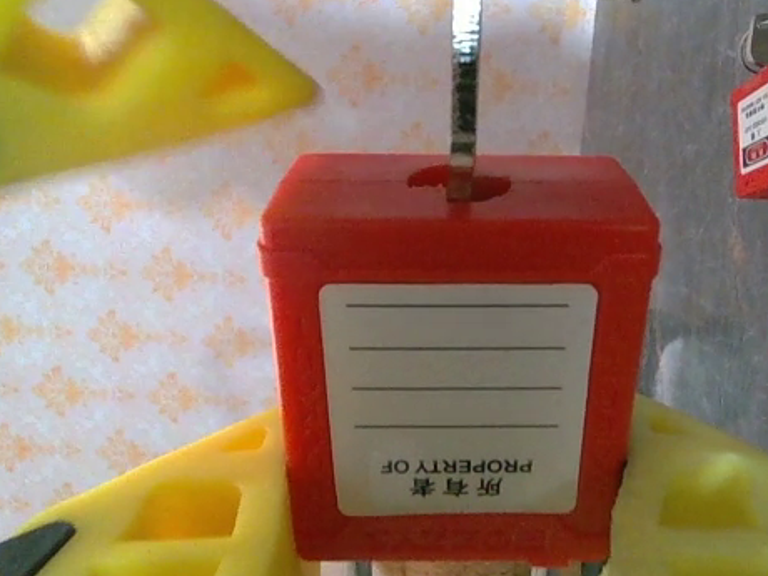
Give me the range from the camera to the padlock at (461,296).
0.063 m
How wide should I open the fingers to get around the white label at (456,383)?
0.026 m
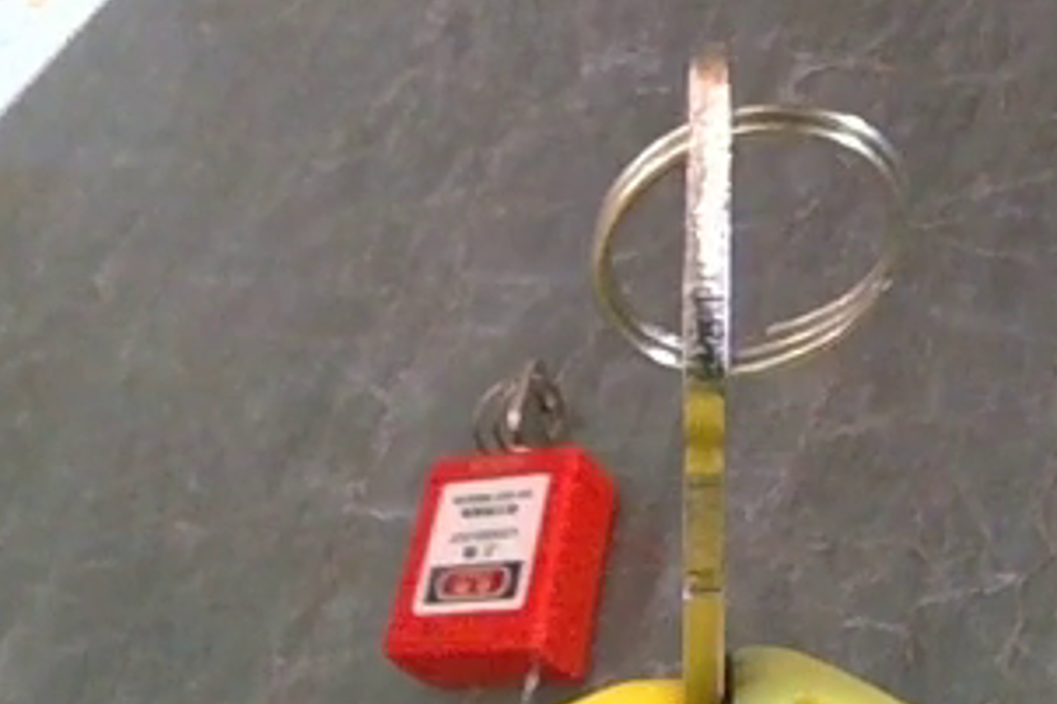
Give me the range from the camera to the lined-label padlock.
0.286 m
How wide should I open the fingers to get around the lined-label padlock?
0.041 m
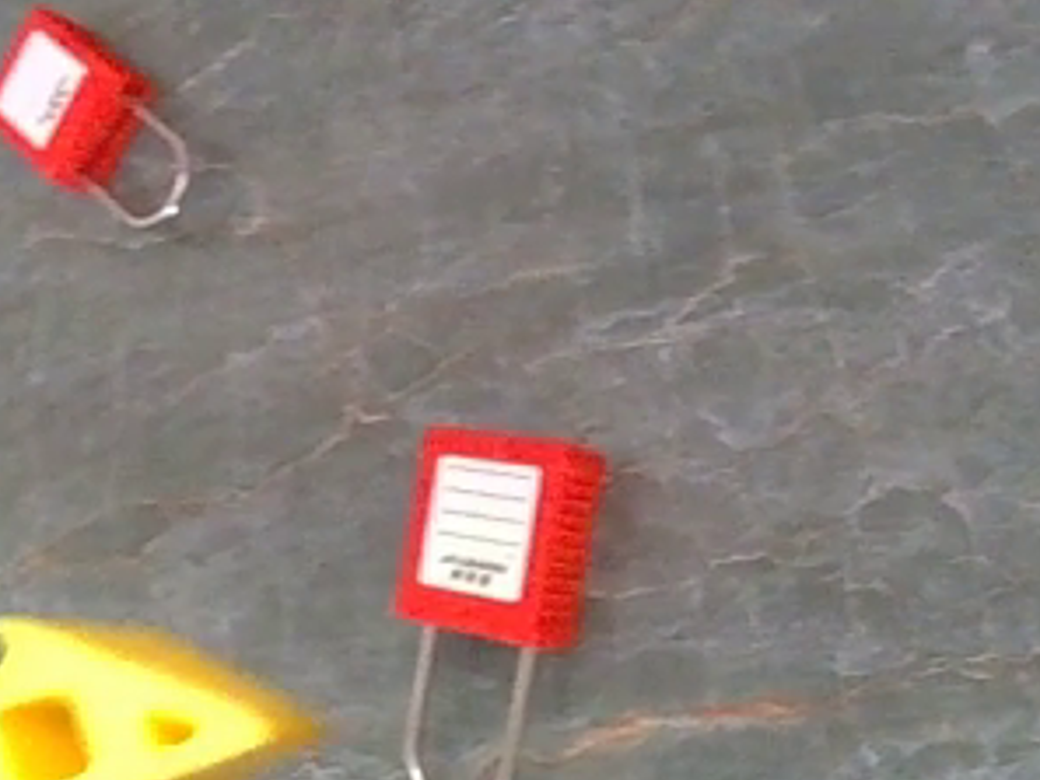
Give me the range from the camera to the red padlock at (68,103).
0.395 m
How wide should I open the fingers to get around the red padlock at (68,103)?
0.039 m
